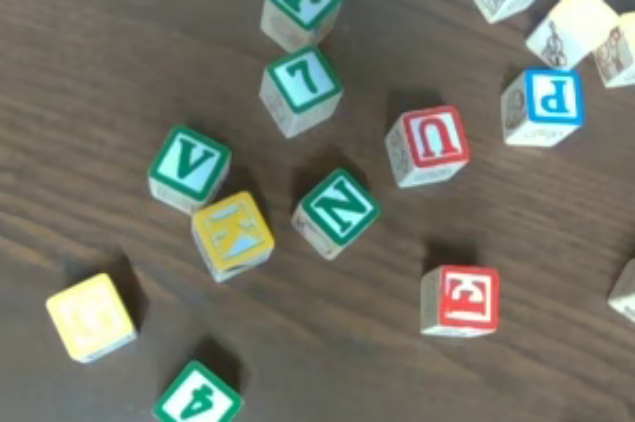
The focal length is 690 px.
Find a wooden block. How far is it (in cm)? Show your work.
Location: (578, 22)
Endpoints: (550, 10), (594, 50)
Apparent size = sqrt((594 - 550)^2 + (50 - 10)^2) = 59 px
Physical size: about 3.1 cm
Distance from the camera = focal length * physical size / apparent size = 690 * 3.1 / 59 = 36.3 cm
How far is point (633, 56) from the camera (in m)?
0.36
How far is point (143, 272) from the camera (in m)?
0.34
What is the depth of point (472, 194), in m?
0.37
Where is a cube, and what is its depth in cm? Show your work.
Location: (300, 83)
Endpoints: (284, 57), (317, 124)
Apparent size = sqrt((317 - 284)^2 + (124 - 57)^2) = 75 px
Physical size: about 3.7 cm
Distance from the camera = focal length * physical size / apparent size = 690 * 3.7 / 75 = 34.0 cm
